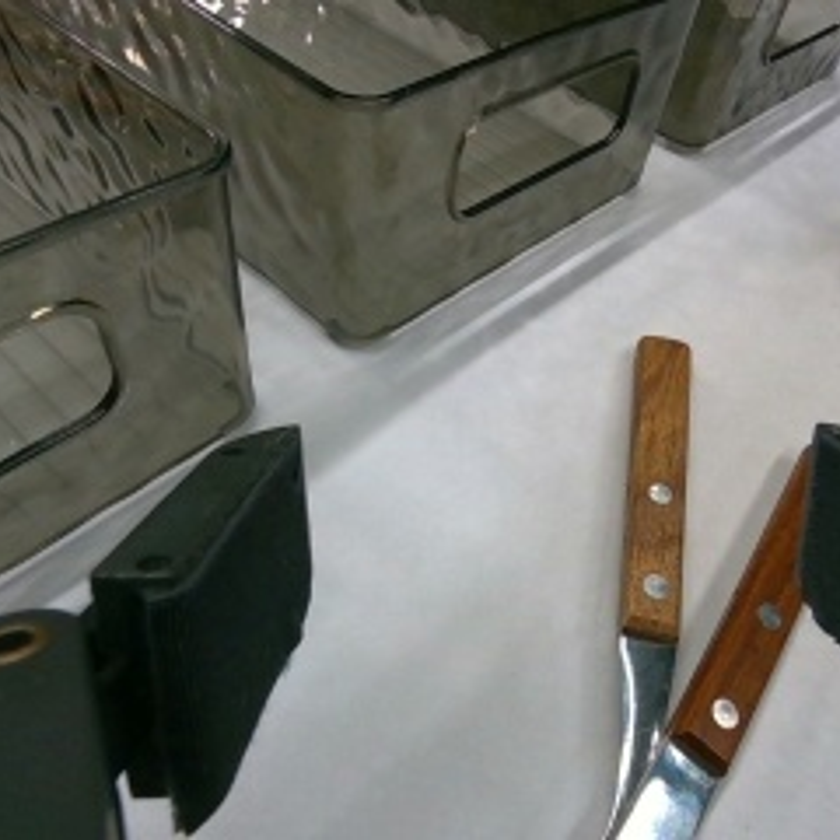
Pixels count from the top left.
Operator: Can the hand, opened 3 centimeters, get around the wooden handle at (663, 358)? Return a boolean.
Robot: true
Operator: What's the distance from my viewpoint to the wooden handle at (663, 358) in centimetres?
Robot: 22.3 centimeters
